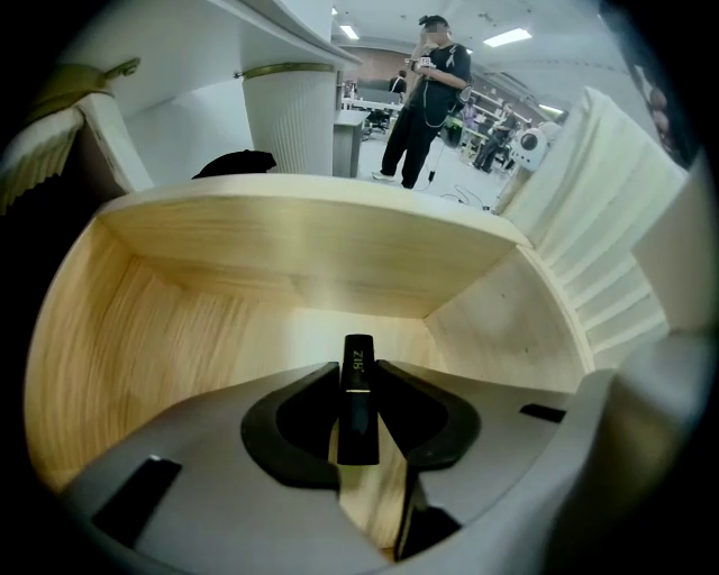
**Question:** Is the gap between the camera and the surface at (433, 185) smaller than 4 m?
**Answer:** yes

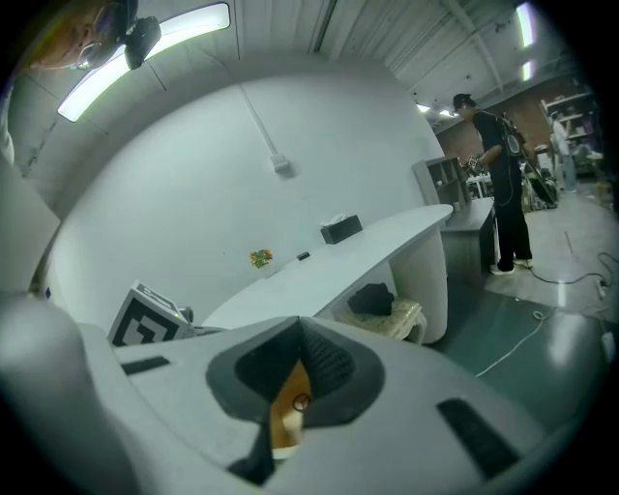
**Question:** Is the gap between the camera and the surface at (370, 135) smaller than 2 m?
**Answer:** yes

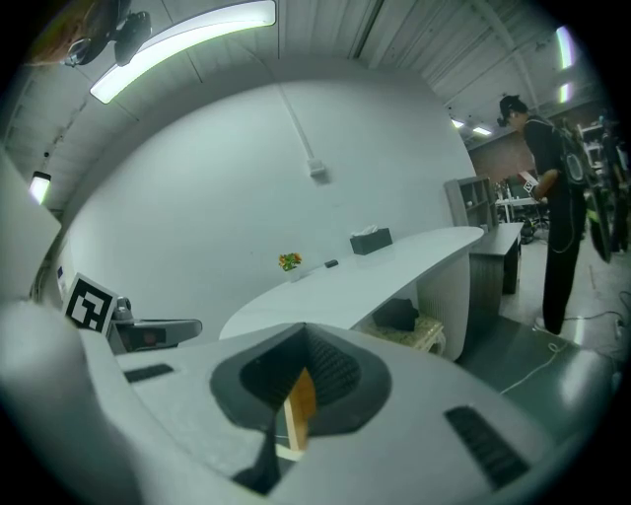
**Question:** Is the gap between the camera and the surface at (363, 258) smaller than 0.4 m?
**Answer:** no

